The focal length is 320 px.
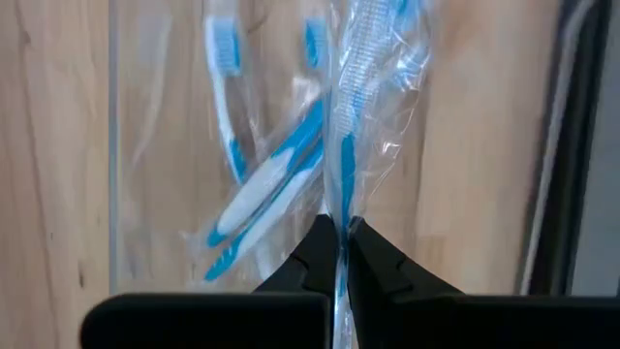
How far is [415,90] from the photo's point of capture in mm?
196

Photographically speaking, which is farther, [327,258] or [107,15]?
[107,15]

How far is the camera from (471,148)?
0.21m

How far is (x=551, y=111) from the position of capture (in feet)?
0.71

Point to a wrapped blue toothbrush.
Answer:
[346, 145]

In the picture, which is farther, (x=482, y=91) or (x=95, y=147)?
(x=482, y=91)

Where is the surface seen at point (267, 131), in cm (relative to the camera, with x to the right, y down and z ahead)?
(-2.6, -2.7, 18.7)

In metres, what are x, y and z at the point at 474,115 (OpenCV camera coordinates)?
(0.108, -0.040, 0.209)

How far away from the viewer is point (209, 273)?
0.639ft

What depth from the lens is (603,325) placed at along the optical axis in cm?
3.6

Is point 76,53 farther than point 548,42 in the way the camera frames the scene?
No

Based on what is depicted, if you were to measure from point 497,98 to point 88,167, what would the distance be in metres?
0.26

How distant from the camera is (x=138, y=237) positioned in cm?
18.5

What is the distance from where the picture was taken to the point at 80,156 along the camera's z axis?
6.82 inches

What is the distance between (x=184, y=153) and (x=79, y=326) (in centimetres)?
12.2

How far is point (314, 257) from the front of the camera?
0.242 feet

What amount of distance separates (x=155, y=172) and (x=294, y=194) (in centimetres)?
8.2
